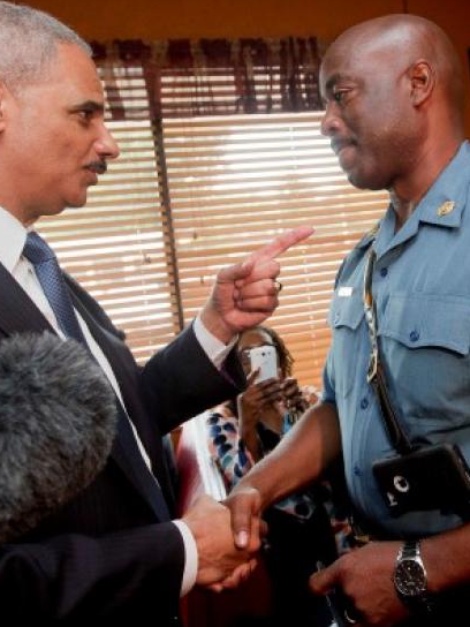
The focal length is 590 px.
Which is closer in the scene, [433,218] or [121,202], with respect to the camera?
[433,218]

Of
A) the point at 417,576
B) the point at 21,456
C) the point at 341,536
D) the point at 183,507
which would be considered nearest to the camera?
the point at 21,456

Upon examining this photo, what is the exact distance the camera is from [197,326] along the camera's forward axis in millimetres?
1445

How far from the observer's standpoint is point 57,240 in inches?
122

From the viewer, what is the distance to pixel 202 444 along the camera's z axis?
1715 mm

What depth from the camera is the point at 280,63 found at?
326 cm

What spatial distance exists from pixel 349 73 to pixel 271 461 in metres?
0.93

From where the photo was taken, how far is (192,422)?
7.71ft

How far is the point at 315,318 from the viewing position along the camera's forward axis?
3460 millimetres

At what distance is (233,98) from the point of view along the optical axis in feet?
10.5

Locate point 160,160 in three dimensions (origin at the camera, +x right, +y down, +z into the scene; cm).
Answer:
(-40, -83, 321)

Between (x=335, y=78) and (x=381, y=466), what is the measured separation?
0.88 metres

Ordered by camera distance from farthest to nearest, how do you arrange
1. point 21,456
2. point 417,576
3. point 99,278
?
point 99,278 → point 417,576 → point 21,456

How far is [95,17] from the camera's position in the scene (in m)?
3.07

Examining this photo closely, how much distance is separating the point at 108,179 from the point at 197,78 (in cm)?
71

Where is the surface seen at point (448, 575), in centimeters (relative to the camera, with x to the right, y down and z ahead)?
(38, 46, 104)

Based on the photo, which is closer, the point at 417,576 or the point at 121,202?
the point at 417,576

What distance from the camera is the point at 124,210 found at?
10.5 feet

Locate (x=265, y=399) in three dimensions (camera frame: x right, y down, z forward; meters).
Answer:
(0.13, 0.37, 2.55)

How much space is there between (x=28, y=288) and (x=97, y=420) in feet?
1.86

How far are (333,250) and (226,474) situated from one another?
1628 mm

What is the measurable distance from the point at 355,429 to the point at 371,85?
76 cm

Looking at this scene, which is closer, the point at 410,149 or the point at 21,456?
the point at 21,456
